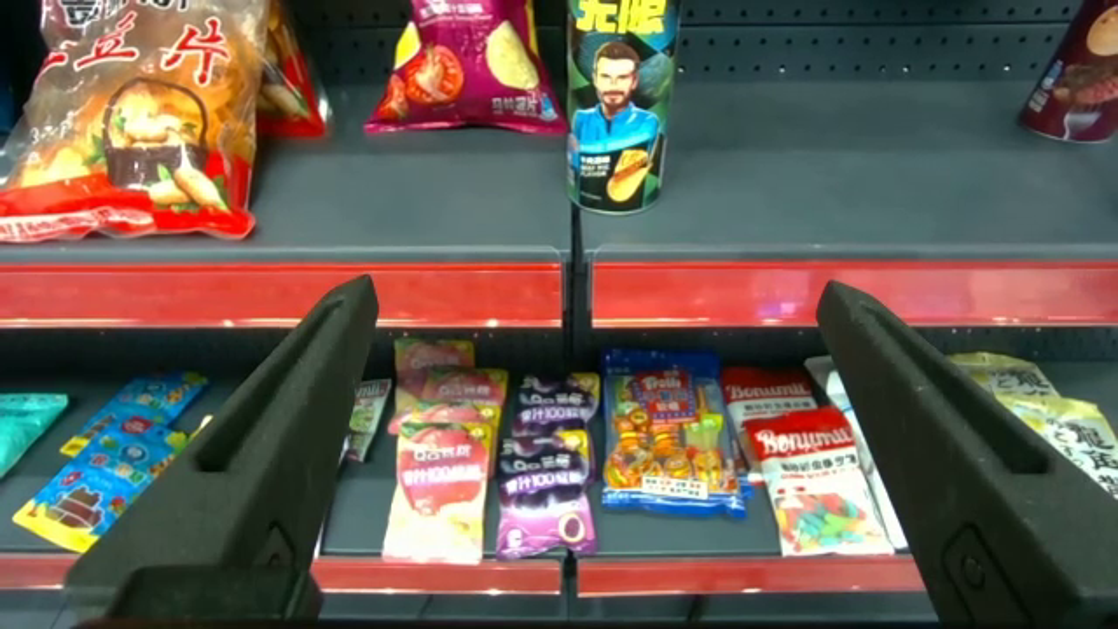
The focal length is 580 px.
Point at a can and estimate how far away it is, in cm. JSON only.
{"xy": [622, 32], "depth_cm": 30.9}
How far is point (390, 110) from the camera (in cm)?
47.2
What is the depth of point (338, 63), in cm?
55.2
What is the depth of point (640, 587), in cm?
62.2
